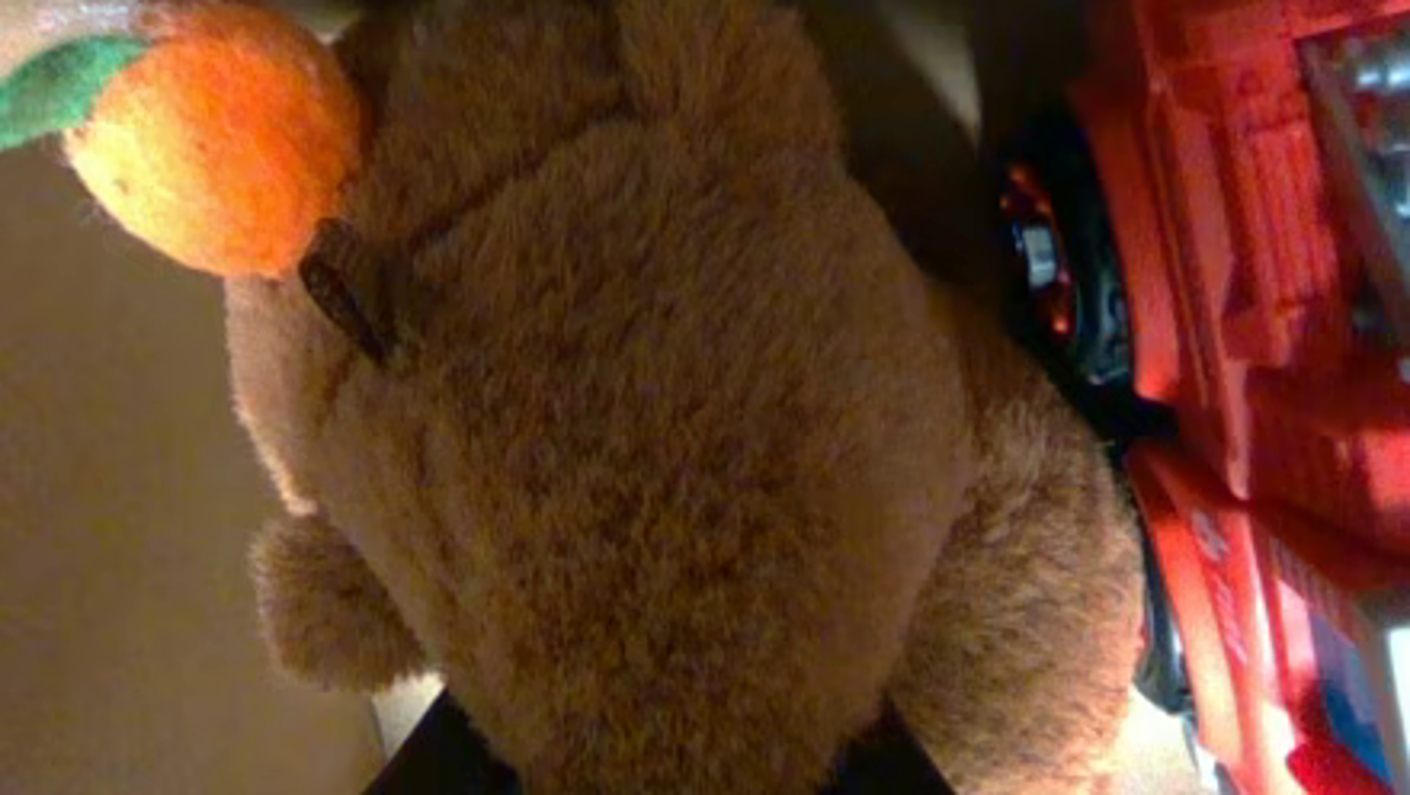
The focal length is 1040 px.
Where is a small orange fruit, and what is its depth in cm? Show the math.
Position in the image: (216, 136)
Edges: (116, 219), (242, 3)
Size in the image = sqrt((242 - 116)**2 + (219 - 3)**2) = 250 px
Real size ~ 2.1 cm
Distance = focal length * real size / size in the image = 1040 * 2.1 / 250 = 8.7 cm
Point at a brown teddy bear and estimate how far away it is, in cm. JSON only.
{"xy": [668, 460], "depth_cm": 7.6}
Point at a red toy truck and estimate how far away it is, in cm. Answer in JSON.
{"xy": [1376, 264], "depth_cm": 8.0}
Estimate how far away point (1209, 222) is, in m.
0.09
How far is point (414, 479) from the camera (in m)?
0.08
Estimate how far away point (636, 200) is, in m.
0.09
